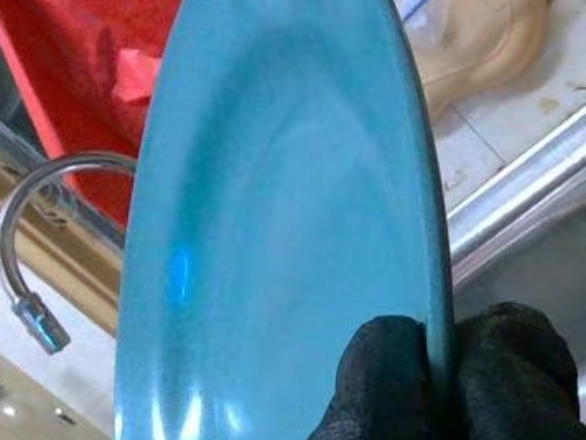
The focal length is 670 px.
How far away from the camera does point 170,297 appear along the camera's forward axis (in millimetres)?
255

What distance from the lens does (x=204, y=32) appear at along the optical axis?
211 mm

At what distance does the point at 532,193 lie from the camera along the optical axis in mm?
524

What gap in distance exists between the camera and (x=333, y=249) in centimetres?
16.1

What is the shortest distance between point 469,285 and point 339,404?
473 mm

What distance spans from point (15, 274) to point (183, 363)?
39.8 cm

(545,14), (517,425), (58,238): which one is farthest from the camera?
(58,238)

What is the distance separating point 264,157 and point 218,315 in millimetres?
65

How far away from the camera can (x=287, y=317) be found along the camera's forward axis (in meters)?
0.188

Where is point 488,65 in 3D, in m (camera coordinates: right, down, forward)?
(0.152, -0.121, 0.509)

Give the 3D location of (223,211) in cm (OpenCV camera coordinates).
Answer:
(-2.4, -0.2, 23.1)

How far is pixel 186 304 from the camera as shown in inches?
9.87

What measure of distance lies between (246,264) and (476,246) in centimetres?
38.6

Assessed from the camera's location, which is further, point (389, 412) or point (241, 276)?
point (241, 276)

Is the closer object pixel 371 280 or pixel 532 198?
pixel 371 280

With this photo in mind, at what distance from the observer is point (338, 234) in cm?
15.8

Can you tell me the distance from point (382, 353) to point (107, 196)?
68.5 centimetres

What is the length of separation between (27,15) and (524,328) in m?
0.707

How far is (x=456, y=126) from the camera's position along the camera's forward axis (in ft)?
1.848

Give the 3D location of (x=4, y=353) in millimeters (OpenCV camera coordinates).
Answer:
(-391, 184, 938)

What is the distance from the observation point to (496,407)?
0.067 metres

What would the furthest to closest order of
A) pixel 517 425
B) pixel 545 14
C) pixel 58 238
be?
pixel 58 238
pixel 545 14
pixel 517 425

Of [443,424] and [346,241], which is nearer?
[443,424]
